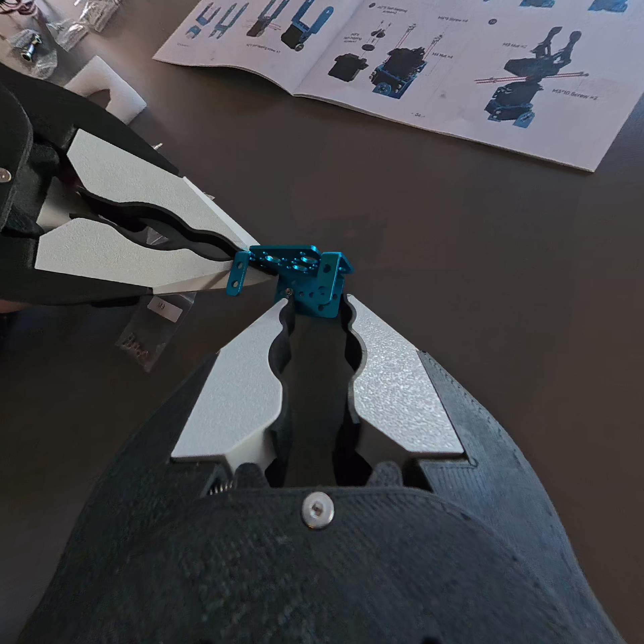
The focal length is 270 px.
Prompt: Guess how far the blue bracket assembly at <296, 275> is from the lens. Measure in inches. Answer in JSON.
Response: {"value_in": 5.7}

Prompt: Camera-to-pixel <576, 308> range? Measure in inches. Answer in JSON.
Response: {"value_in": 5.0}

Prompt: What's the distance to pixel <465, 171> from the camera position? Measure in inches. Answer in JSON.
Response: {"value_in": 6.3}

Prompt: which one is more distant pixel <211, 217> or pixel <210, 376>
Answer in JSON.
Response: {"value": "pixel <211, 217>"}

Prompt: Could you work out the distance between pixel <211, 217> and the blue bracket assembly at <296, 275>? Measure in inches. Answer in JSON.
Response: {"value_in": 2.0}

